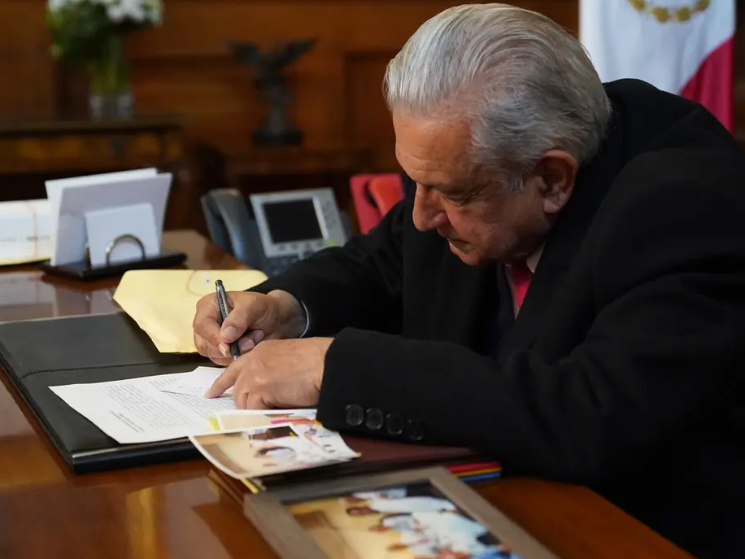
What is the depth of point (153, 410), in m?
1.419
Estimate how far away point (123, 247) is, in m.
2.316
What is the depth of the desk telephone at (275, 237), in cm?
267.2
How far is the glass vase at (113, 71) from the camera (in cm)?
453.1
